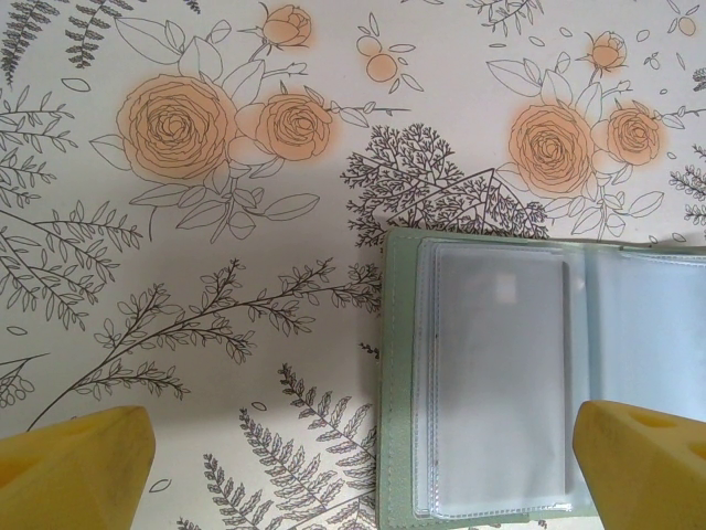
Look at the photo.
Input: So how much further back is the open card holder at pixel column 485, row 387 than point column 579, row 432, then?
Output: The open card holder at pixel column 485, row 387 is 67 millimetres farther back.
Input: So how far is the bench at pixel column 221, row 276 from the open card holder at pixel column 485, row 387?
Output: It comes to 105 millimetres.
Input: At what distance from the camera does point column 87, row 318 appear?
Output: Approximately 139 millimetres.
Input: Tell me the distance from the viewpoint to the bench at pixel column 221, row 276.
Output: Depth: 148 millimetres.
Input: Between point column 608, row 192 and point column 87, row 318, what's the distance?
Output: 205 millimetres or so.
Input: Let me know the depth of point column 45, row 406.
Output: It's 134 millimetres away.
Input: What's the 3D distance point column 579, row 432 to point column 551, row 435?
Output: Estimated: 78 millimetres.
